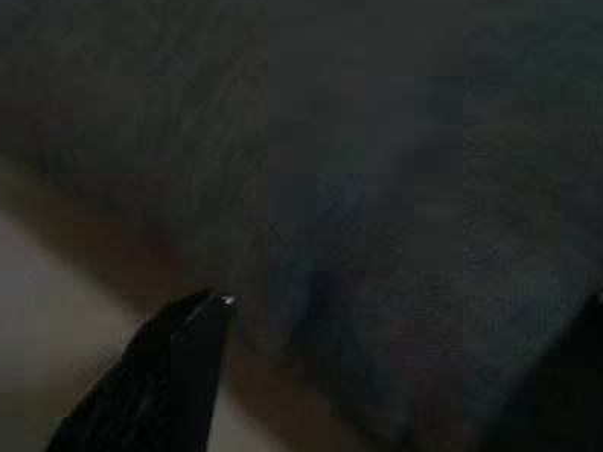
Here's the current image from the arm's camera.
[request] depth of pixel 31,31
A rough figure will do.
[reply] I'd say 7 in.
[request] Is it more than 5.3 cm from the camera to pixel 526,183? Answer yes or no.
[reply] Yes
